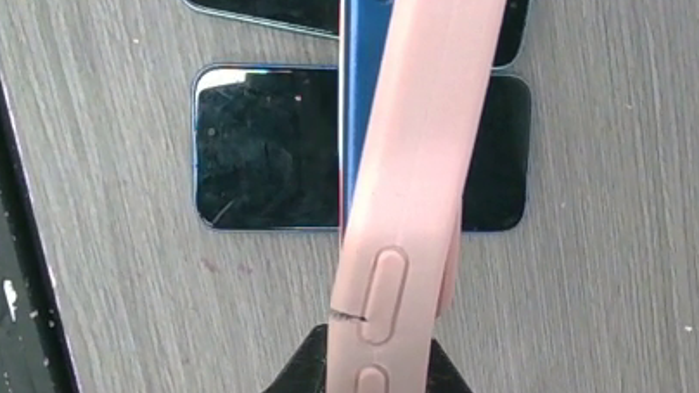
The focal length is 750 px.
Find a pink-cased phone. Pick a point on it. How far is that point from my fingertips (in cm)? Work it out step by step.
Where the fingertips would meet: at (374, 341), depth ≈ 14.9 cm
Pink-cased phone: at (398, 244), depth ≈ 8.4 cm
Forward = object depth - fingertip depth = 8.4 - 14.9 = -6.5 cm
Right of the fingertips ≈ 0.4 cm
Down from the fingertips ≈ -1.8 cm
Total distance = √(forward² + right² + down²) = √((-6.5)² + 0.4² + (-1.8)²) = 6.8 cm
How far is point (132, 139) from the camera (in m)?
0.32
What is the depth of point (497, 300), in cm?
35.5
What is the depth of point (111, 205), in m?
0.33
